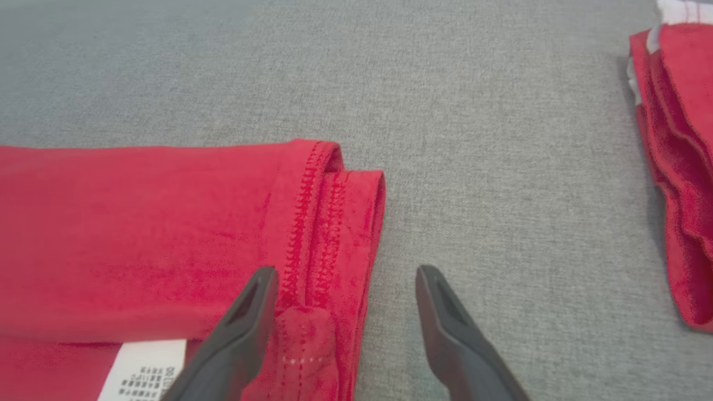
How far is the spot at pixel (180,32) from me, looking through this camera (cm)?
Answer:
25.4 cm
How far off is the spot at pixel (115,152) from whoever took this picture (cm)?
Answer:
17.1 cm
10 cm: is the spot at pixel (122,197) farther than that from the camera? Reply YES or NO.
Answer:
YES
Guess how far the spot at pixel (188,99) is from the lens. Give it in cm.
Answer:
20.0 cm
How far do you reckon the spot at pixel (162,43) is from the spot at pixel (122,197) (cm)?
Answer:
14.7 cm
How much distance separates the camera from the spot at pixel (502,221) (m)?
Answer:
0.142 m
